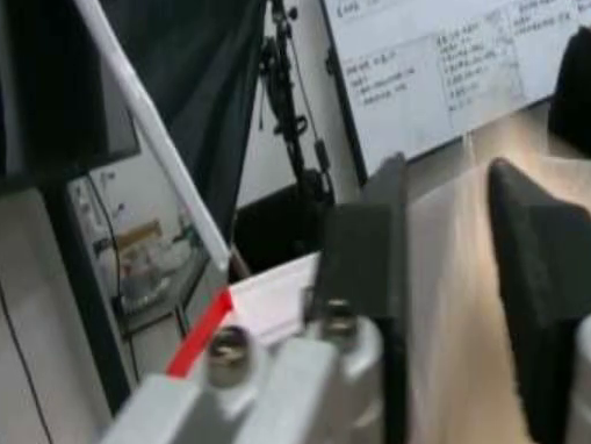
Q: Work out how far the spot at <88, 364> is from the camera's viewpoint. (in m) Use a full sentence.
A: In camera coordinates, the spot at <88, 364> has a depth of 1.272 metres.
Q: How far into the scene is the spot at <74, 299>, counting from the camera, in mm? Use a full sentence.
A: Relative to the camera, the spot at <74, 299> sits at a depth of 1271 millimetres.
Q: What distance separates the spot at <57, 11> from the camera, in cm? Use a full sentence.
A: From where the picture was taken, the spot at <57, 11> is about 111.8 centimetres away.
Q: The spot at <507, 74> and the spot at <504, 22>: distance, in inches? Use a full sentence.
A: In the real scene, the spot at <507, 74> and the spot at <504, 22> are separated by 6.9 inches, point to point.
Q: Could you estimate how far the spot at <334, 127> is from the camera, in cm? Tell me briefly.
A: The depth of the spot at <334, 127> is 247.1 centimetres.
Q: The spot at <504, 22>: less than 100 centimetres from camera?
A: No.
